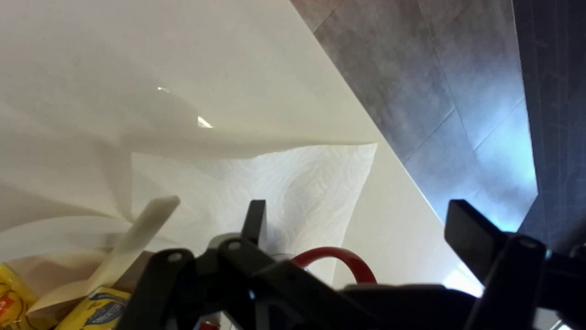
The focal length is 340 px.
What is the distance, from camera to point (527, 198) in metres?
2.43

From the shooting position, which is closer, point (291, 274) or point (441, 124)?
point (291, 274)

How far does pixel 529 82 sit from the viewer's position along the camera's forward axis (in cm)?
172.8

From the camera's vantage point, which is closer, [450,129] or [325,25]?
[325,25]

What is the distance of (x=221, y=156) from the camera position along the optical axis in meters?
0.20

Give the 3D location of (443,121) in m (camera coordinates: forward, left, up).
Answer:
(1.566, -0.689, 0.212)

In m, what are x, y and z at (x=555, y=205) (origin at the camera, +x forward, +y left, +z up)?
(2.732, -2.113, -0.312)

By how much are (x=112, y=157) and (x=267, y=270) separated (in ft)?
0.39

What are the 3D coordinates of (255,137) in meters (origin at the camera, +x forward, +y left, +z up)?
(0.203, 0.024, 0.018)

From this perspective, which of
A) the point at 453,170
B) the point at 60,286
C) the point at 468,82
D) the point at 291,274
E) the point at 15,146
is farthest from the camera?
the point at 453,170

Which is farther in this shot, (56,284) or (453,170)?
(453,170)

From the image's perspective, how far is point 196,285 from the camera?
0.11 m

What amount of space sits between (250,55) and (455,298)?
14.4 centimetres

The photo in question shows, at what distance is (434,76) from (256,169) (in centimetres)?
139.5

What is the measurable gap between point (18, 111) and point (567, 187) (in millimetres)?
3406

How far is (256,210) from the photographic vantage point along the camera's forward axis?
0.14 meters

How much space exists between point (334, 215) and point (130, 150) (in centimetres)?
15.8

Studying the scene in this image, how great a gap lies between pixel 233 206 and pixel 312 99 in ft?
0.28

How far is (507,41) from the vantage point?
1.50m

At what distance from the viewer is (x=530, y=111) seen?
186.6 centimetres

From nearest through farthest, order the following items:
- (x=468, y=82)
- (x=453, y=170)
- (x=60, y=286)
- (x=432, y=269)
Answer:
(x=60, y=286)
(x=432, y=269)
(x=468, y=82)
(x=453, y=170)

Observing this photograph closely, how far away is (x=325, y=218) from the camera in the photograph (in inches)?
10.42

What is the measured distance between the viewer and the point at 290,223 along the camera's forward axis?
24.6cm
